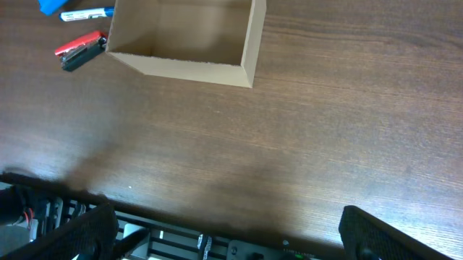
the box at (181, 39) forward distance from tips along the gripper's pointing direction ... 36 cm
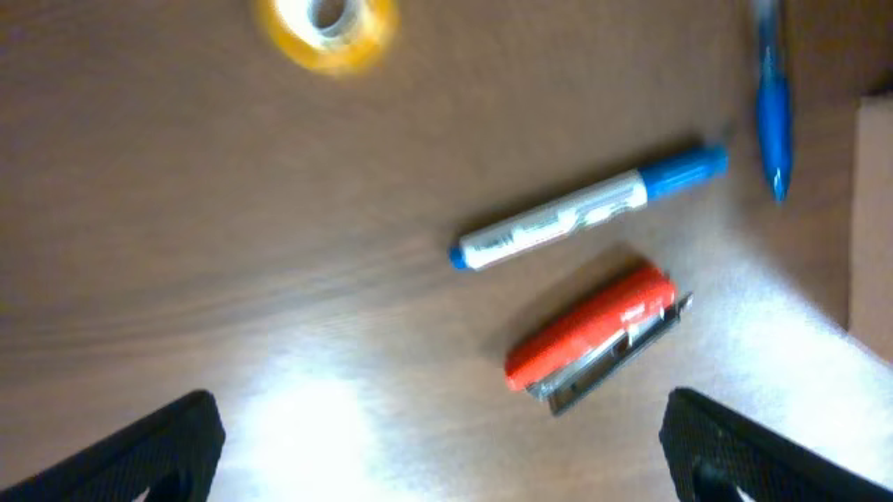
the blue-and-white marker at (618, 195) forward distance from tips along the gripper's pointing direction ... 14 cm
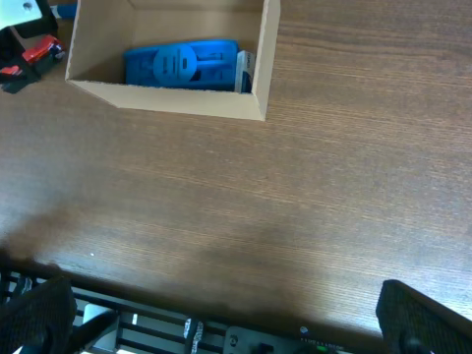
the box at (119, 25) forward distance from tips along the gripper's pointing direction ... 36 cm
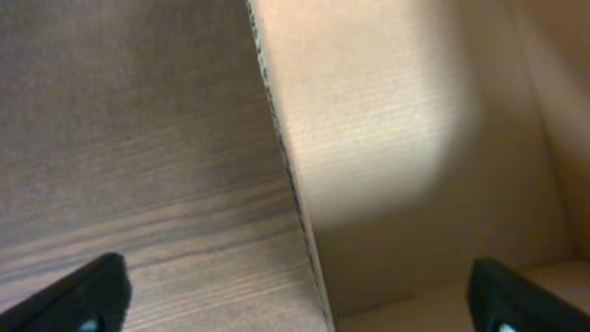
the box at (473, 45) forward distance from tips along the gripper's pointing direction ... 14 cm
